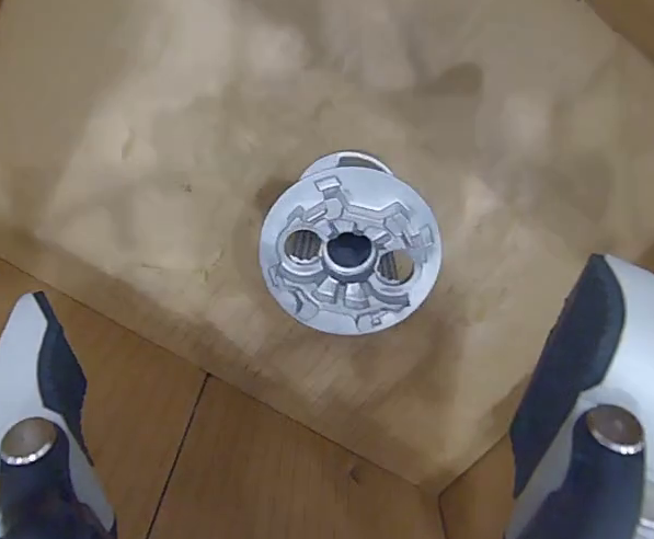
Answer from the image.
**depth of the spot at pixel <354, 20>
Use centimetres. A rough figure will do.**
19 cm.

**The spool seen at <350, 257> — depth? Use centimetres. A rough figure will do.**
19 cm.

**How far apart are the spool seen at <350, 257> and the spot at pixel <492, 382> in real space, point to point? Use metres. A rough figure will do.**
0.12 m.

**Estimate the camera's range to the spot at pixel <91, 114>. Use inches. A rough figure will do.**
8 in.

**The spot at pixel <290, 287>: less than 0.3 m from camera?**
Yes.

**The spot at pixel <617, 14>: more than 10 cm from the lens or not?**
Yes.

